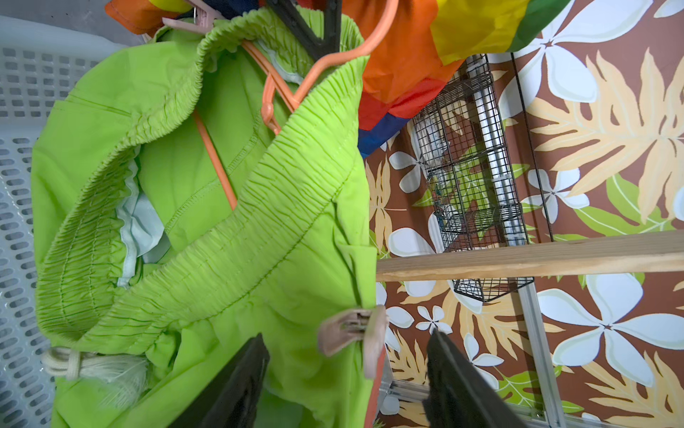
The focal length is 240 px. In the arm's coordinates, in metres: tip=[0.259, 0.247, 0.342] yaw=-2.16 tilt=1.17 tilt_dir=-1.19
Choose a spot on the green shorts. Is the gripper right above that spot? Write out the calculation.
Green shorts: pixel (278, 240)
Where the gripper would land: (168, 334)
Offset right in the image: about 0.004 m
Offset up in the image: about 0.054 m
Image right, in the arm's axes = (cos(yaw), sin(yaw)) = (cos(-2.16), sin(-2.16)) = (-0.556, -0.831)
Image up, in the arm's axes = (-sin(yaw), cos(yaw)) = (0.831, -0.556)
Move = offset right * image right + offset up * image up = 0.004 * (-0.556, -0.831) + 0.054 * (0.831, -0.556) = (0.043, -0.033) m
Target = tip + move = (0.259, 0.247) + (0.043, -0.033) = (0.302, 0.214) m
Distance to move = sqrt(0.043^2 + (-0.033)^2) = 0.054 m
Lined up (within 0.02 m)? 0.054 >= 0.02, so no
